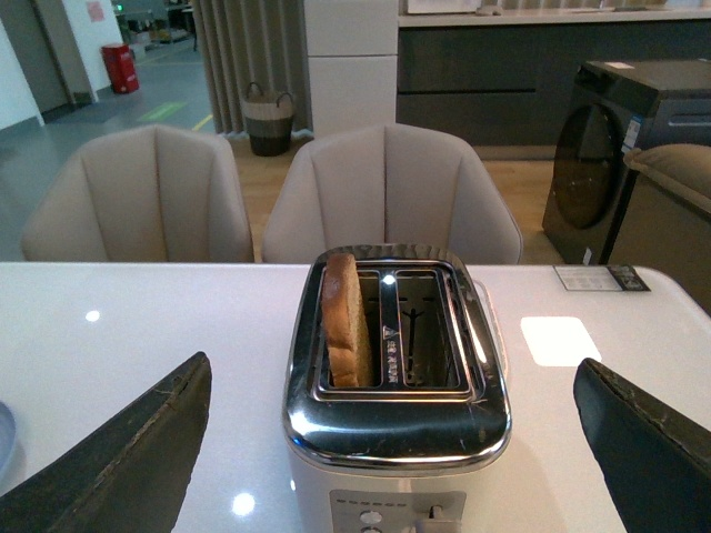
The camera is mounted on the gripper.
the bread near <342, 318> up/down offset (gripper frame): Down 0.105 meters.
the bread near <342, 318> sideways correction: Left 0.017 meters.
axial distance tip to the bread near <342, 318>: 0.165 meters.
